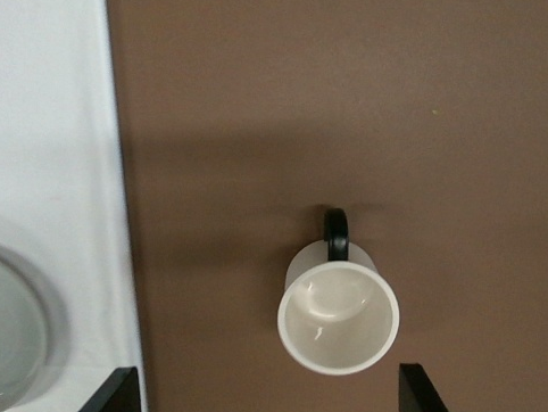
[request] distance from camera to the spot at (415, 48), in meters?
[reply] Around 0.373m.
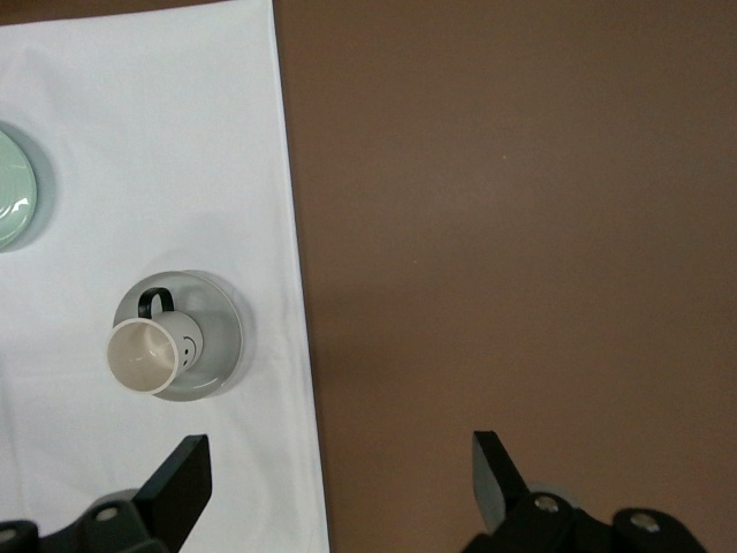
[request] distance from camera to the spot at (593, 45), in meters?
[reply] Around 0.550m.
